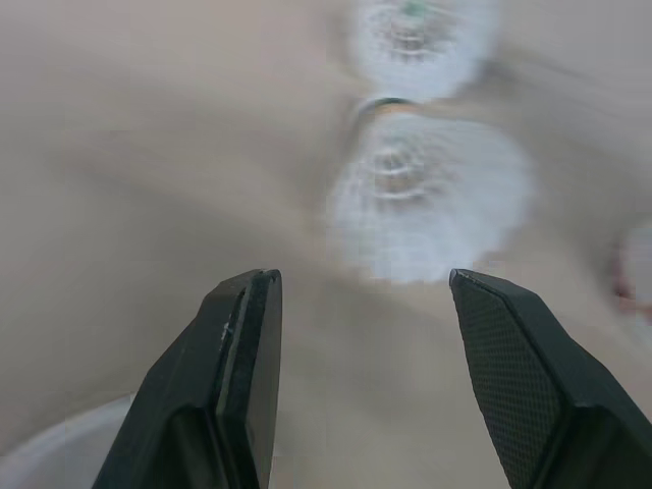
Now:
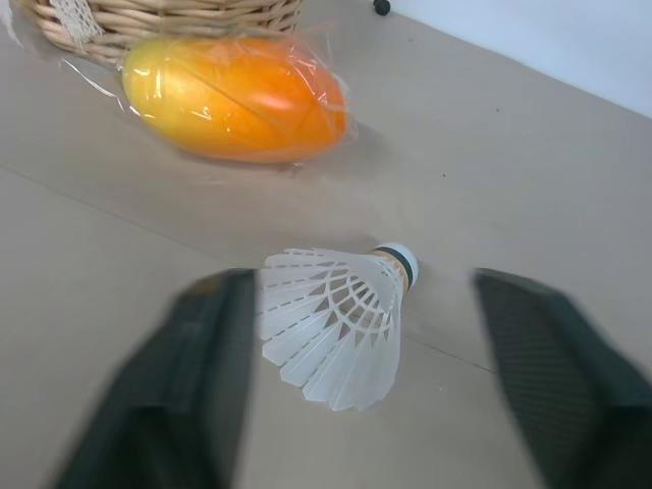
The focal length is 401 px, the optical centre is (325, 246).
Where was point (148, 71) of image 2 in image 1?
out of view
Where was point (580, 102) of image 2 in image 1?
out of view
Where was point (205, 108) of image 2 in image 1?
out of view
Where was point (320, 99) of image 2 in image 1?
out of view
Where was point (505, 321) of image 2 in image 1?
on the gripper
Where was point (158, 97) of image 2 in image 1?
out of view
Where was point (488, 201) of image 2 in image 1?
out of view
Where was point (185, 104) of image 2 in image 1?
out of view
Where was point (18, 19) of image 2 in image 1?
out of view
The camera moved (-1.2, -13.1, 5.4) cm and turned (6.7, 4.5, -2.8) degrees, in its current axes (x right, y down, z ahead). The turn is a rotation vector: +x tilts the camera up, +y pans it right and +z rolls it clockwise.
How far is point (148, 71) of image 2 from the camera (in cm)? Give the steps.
Same point in image 1: out of view, so can't triangulate
Depth ≈ 17.7 cm
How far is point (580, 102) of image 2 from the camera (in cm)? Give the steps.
Same point in image 1: out of view, so can't triangulate
Depth ≈ 39.6 cm
